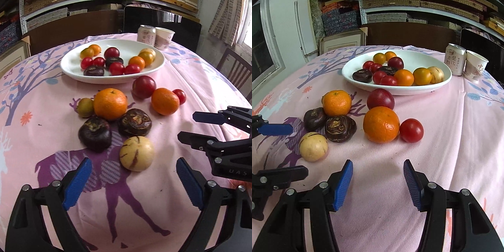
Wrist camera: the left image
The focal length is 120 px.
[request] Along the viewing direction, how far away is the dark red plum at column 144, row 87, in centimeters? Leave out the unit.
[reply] 17.6
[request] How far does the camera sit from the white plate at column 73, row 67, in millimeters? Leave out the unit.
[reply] 246
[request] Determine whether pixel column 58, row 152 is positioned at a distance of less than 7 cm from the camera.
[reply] No
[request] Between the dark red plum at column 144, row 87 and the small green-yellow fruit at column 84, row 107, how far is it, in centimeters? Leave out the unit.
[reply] 9.3
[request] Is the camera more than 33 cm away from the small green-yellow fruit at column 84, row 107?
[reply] No
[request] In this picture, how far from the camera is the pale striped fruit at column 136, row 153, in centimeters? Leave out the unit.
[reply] 11.6
